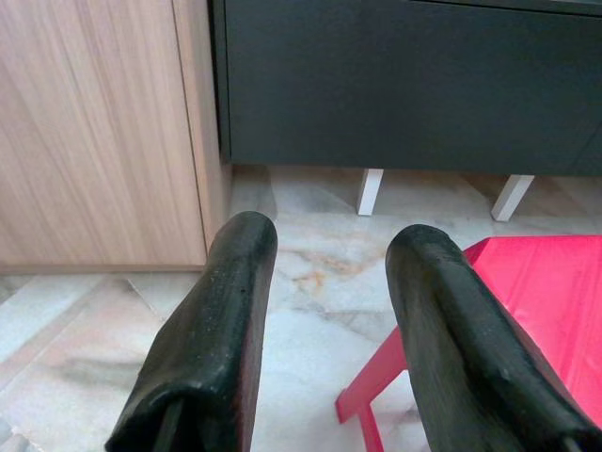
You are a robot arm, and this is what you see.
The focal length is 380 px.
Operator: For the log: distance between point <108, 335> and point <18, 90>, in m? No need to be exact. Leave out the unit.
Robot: 0.45
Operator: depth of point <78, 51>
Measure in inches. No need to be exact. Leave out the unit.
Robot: 18
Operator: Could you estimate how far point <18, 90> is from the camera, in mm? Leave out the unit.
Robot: 498
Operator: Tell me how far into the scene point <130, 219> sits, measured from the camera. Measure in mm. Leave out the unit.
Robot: 662
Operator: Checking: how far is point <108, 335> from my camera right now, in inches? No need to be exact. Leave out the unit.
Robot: 29
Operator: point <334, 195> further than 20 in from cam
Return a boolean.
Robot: true
